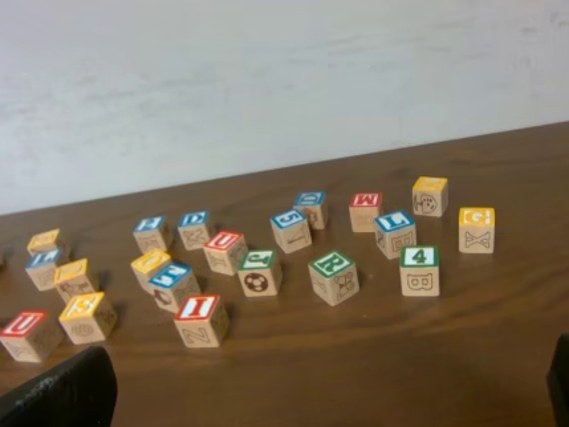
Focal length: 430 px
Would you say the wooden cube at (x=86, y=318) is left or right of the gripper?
Left
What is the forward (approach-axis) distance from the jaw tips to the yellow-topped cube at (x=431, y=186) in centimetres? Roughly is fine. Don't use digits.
Thirty-five centimetres
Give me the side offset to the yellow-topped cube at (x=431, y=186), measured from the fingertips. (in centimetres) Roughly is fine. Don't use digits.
Right eleven centimetres
